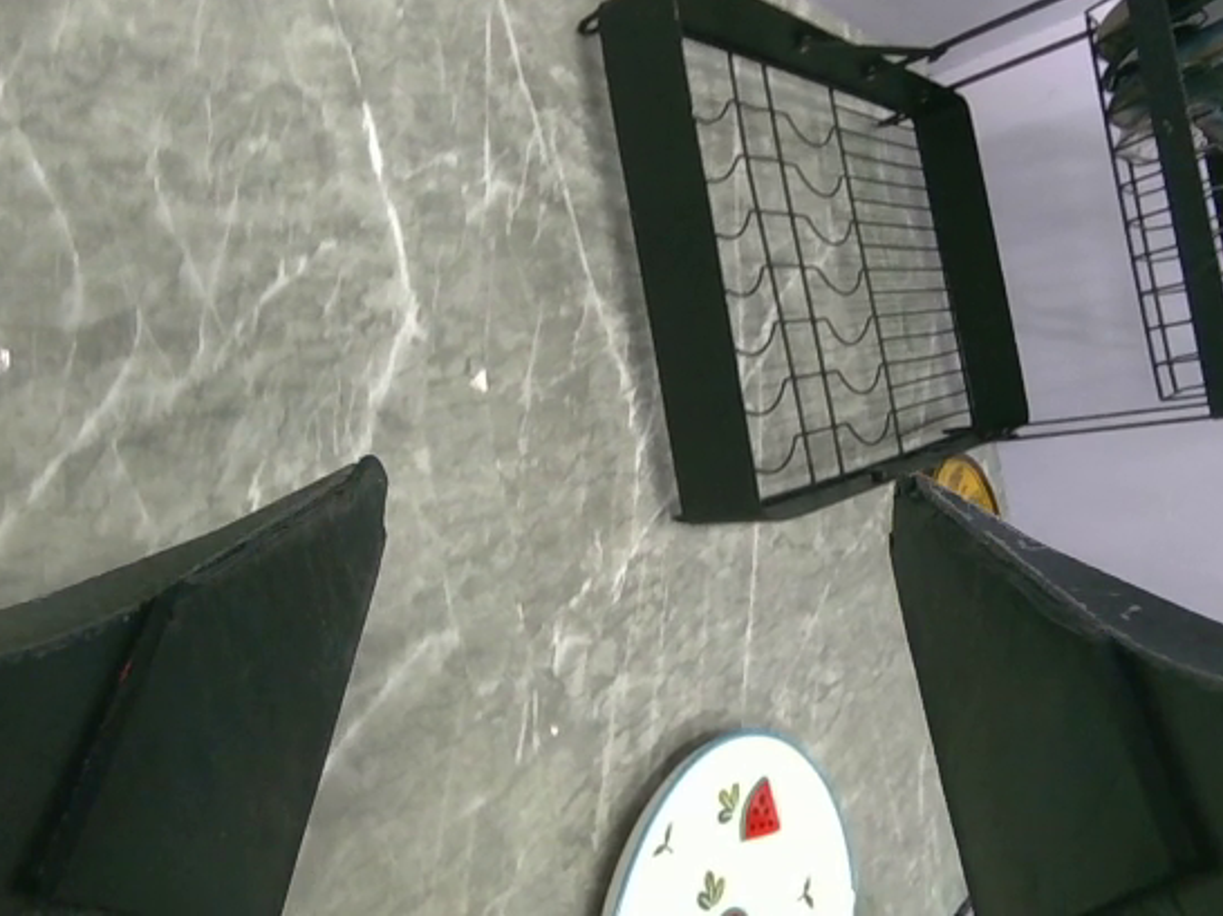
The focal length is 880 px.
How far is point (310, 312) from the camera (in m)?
0.337
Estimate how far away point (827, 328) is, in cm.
59.7
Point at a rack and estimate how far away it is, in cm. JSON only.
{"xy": [820, 267], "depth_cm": 60.1}
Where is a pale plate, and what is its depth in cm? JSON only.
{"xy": [691, 861], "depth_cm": 43.0}
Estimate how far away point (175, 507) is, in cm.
28.9
